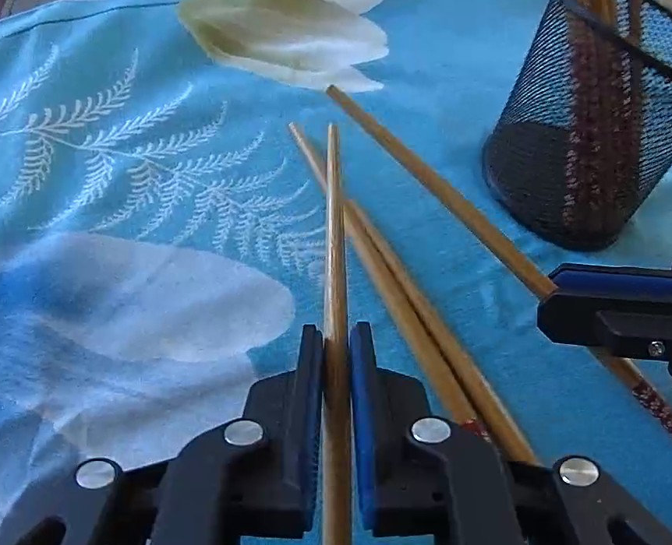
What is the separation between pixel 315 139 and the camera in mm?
209

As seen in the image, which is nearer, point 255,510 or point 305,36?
point 255,510

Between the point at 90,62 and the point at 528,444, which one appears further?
the point at 90,62

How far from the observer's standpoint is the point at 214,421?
0.138 metres

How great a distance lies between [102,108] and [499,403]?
0.211 metres

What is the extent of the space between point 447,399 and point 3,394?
146 mm

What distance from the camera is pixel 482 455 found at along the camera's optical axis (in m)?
0.075

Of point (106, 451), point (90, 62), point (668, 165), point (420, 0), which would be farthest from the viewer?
point (420, 0)

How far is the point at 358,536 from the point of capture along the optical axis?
125 millimetres

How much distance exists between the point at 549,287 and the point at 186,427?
0.120 meters

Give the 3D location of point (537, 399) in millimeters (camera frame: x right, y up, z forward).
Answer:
(71, -46, 156)

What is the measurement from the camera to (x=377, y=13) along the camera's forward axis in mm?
275

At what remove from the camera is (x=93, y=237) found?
164 mm

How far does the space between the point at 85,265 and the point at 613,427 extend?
203 millimetres

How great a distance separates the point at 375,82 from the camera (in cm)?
23.9

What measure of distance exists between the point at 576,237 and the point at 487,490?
15.6cm

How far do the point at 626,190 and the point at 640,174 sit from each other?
0.011 metres

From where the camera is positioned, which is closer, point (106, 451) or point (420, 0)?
point (106, 451)

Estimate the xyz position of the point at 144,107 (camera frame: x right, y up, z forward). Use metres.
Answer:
(-0.091, 0.076, 0.205)

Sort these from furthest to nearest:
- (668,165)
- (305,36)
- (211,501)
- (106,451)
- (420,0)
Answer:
(420,0)
(305,36)
(668,165)
(106,451)
(211,501)

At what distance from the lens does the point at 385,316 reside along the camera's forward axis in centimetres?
16.7

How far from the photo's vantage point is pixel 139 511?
69 millimetres

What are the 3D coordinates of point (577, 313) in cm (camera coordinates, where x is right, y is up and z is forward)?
(7.3, -1.4, 13.3)
